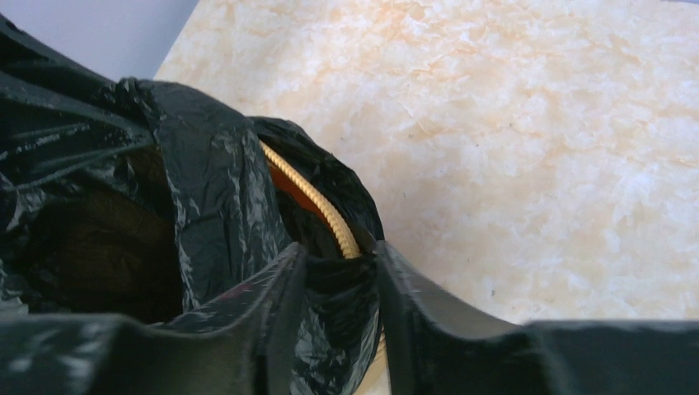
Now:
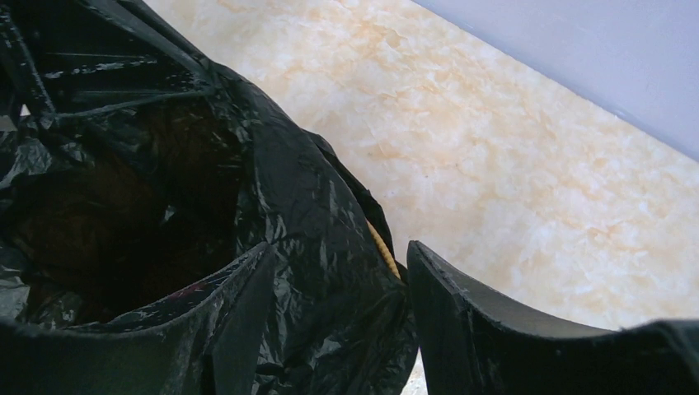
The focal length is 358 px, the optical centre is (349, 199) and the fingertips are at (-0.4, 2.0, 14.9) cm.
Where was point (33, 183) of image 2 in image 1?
[37, 217]
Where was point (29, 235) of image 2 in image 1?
[56, 267]
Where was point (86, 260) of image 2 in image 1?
[121, 285]
